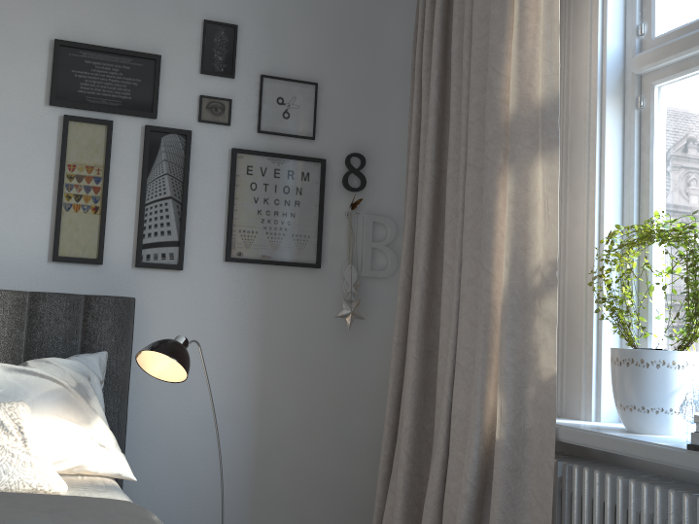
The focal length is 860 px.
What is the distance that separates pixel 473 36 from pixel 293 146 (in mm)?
838

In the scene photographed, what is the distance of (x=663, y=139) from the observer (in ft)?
8.08

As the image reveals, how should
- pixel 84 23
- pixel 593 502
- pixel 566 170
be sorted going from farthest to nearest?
1. pixel 84 23
2. pixel 566 170
3. pixel 593 502

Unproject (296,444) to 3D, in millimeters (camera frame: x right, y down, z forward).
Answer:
(-197, 668, 3162)

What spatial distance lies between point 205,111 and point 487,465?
5.16 feet

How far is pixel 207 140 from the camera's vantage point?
122 inches

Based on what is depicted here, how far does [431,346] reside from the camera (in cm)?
286

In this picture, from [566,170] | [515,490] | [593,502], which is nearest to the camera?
[593,502]

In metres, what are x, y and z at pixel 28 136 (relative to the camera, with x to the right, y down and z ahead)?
(-1.08, -0.42, 2.86)

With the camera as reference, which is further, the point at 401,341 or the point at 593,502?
the point at 401,341

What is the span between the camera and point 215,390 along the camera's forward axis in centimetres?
306

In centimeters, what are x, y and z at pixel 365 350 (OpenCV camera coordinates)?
(6, 34, 329)

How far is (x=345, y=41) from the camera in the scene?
3332 mm

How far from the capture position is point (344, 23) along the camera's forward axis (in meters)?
3.33

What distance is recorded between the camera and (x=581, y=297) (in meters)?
2.52

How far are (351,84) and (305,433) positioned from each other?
1338 millimetres

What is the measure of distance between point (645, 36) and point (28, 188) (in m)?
2.01

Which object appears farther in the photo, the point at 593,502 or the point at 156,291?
the point at 156,291

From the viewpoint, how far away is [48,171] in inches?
113

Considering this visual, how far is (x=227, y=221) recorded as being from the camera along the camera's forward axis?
3.11m

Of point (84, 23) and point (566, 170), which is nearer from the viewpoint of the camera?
point (566, 170)

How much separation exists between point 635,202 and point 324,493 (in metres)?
1.54

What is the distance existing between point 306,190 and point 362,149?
288 mm
